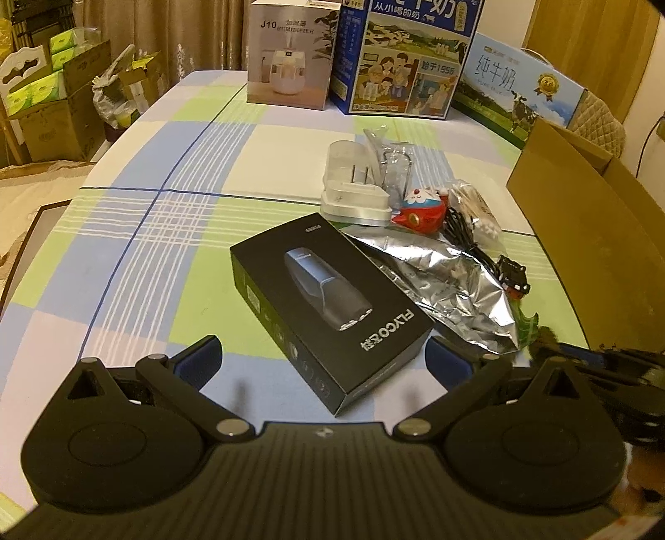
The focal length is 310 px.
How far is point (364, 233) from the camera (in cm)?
25.9
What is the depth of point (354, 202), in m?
0.275
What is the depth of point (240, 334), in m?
0.218
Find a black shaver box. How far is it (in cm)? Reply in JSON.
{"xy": [327, 307], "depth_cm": 18.8}
